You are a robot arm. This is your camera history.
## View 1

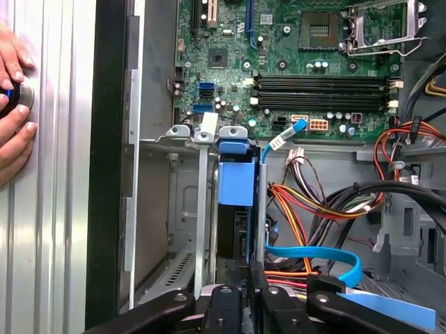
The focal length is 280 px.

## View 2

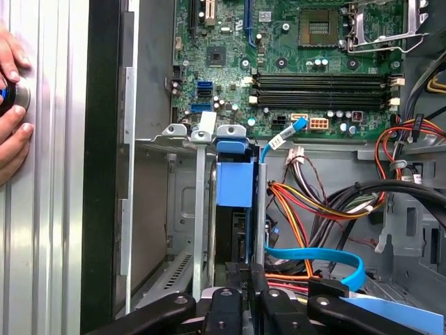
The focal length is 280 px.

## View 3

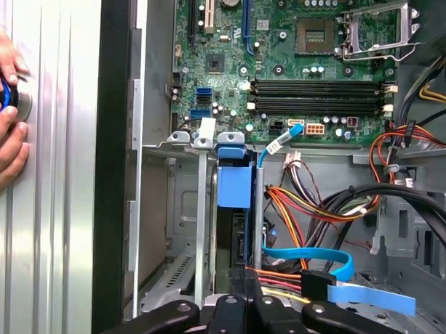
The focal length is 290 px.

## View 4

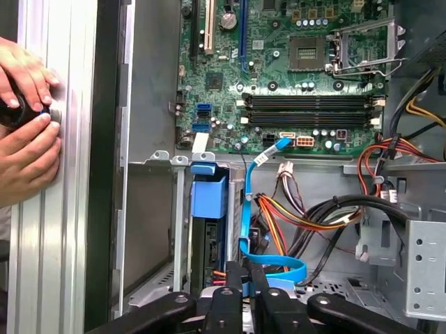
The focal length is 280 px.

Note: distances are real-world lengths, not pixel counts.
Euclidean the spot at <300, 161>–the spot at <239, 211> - 12.4 centimeters
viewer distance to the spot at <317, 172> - 33.0 centimeters
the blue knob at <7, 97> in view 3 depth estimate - 33.8 centimeters
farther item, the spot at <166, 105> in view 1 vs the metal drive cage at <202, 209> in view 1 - the spot at <166, 105> in view 1
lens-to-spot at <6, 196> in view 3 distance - 36.5 centimeters
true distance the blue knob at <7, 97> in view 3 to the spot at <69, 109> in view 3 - 6.8 centimeters
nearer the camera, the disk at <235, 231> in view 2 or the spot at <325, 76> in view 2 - the disk at <235, 231> in view 2
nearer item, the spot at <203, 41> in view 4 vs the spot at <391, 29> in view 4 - the spot at <391, 29> in view 4
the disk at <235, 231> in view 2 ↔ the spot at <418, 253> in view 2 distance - 19.0 centimeters
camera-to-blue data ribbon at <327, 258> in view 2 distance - 18.9 centimeters
